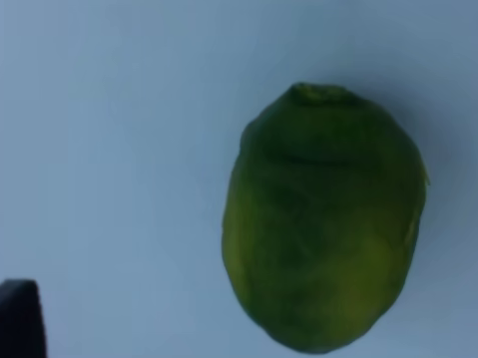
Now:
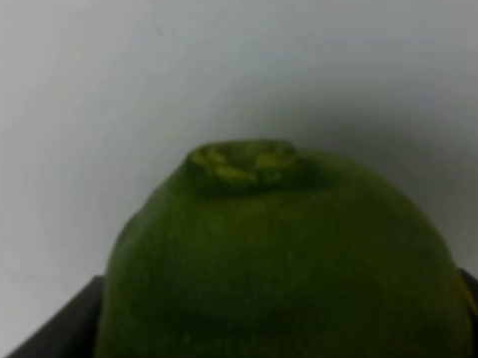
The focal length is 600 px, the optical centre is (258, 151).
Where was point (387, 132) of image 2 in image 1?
[394, 114]
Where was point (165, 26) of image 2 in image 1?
[276, 32]
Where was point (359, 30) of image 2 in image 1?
[386, 52]
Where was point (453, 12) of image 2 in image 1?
[441, 50]
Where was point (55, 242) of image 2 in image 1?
[185, 150]
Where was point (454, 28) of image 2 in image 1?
[440, 59]
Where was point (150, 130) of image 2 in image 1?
[255, 91]
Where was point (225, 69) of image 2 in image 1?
[305, 62]
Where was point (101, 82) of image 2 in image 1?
[233, 59]
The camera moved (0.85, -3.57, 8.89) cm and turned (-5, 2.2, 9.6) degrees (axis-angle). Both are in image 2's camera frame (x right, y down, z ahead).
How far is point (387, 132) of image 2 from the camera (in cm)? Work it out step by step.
Match in image 1: (394, 114)
Lens distortion: small
Corrected for the turn = (394, 114) rotated by (5, -2.2, -9.6) degrees = (359, 41)
Parallax in y = 41 - 132 = -91 px
Pixels from centre = 41 - 151 = -110 px
Depth = (focal length * move down - pixels from centre * move ahead) / parallax = (600 * (-3.57) - (-110) * 8.89) / (-91) = (-2142 - (-977.9)) / (-91) = -1164.1 / (-91) = 12.8 cm
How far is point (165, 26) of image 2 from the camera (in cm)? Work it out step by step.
Match in image 1: (276, 32)
Lens distortion: small
Corrected for the turn = (276, 32) rotated by (5, -2.2, -9.6) degrees = (228, -23)
Parallax in x = 228 - 165 = 63 px
Pixels from centre = 228 - 258 = -30 px
Depth = (focal length * move right - pixels from centre * move ahead) / parallax = (600 * 0.85 - (-30) * 8.89) / 63 = (510 - (-266.7)) / 63 = 776.7 / 63 = 12.3 cm
